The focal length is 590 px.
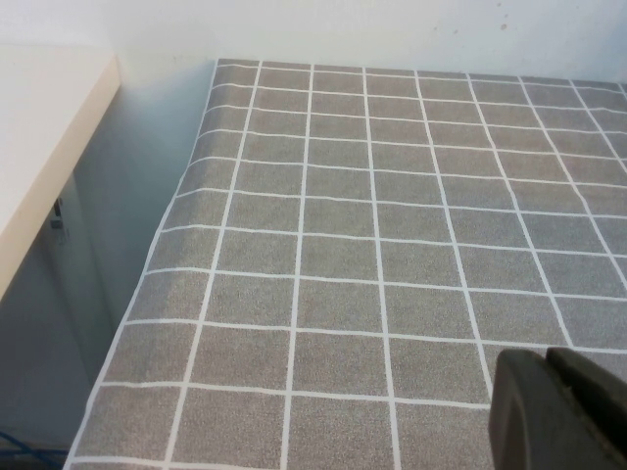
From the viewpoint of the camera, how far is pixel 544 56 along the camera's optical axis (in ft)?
1.911

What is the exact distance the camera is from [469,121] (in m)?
0.515

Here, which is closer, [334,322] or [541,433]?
[541,433]

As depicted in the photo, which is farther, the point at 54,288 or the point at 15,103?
the point at 54,288

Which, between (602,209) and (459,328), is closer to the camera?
(459,328)

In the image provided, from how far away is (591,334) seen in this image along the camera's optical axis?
1.075 feet

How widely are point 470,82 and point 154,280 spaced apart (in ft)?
1.259

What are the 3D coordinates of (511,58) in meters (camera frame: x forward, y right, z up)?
(0.584, 0.198, 0.181)

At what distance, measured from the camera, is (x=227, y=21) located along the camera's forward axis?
1.823 ft

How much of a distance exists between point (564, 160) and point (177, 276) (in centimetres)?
32.0

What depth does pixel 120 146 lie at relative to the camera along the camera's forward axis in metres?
0.649

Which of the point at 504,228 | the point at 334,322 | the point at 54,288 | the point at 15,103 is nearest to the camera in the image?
the point at 334,322

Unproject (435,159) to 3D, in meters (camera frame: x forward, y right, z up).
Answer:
(0.464, 0.098, 0.066)

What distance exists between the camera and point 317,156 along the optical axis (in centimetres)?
45.6

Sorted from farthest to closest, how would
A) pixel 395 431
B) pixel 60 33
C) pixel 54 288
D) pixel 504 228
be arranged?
pixel 54 288
pixel 60 33
pixel 504 228
pixel 395 431

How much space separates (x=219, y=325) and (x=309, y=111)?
0.836ft

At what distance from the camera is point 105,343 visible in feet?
2.595

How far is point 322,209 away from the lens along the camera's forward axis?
1.324 feet

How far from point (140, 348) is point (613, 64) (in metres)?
0.532

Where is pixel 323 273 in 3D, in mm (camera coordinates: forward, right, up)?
(353, 8, -18)

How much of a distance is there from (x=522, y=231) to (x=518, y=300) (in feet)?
0.228

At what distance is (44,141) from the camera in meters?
0.450

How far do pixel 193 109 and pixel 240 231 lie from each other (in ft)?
0.932
